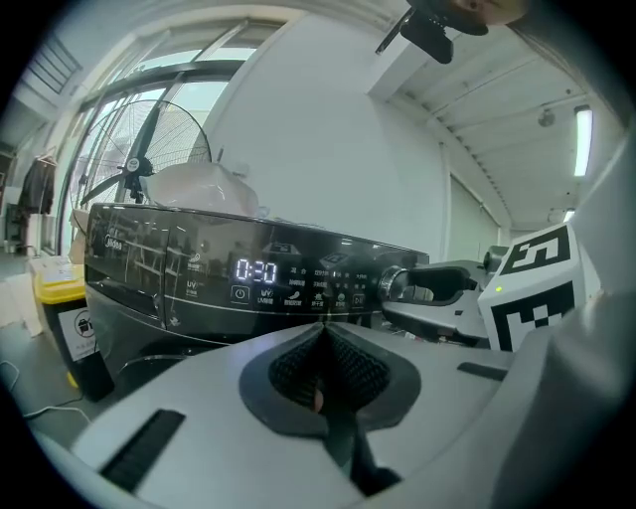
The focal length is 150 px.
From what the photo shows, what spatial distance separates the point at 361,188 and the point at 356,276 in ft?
3.32

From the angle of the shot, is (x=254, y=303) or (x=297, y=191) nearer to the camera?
(x=254, y=303)

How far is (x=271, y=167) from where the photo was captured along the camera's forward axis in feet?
2.70

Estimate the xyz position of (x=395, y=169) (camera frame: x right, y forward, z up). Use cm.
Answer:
(64.2, 111.2, 71.0)

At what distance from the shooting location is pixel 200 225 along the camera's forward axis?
12.2cm

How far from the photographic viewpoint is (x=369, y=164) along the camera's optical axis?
102.8 centimetres

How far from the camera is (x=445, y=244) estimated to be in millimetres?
1397

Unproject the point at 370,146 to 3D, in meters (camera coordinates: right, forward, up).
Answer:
(0.401, 1.021, 0.844)

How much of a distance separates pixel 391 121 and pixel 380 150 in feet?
1.43

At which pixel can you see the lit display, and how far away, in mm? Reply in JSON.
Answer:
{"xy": [257, 270], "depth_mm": 140}

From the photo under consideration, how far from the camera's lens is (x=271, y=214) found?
0.85m

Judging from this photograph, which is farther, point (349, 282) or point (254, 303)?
point (349, 282)

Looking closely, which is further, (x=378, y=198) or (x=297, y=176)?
(x=378, y=198)

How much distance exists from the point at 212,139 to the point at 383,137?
130.3cm

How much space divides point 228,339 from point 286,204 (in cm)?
84.4

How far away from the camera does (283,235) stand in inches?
5.84

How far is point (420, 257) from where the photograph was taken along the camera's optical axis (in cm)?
22.8

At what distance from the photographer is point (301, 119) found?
2.756 ft
